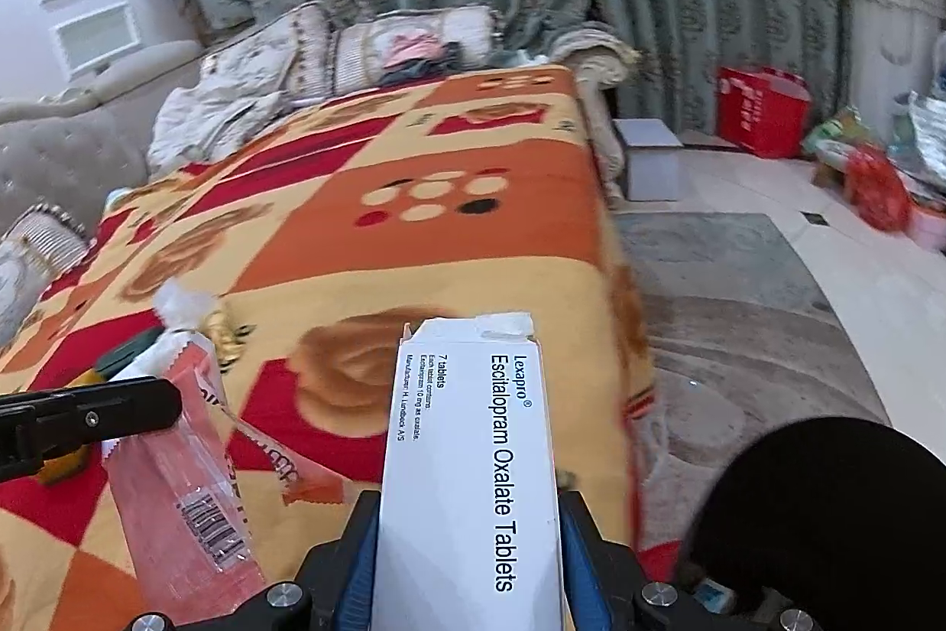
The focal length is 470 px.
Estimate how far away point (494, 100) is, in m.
0.672
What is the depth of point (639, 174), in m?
1.270
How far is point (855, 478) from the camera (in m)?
0.197
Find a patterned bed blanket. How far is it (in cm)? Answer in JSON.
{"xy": [427, 163], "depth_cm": 50.5}
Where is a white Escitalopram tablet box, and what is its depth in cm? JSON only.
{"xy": [469, 531], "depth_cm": 10.5}
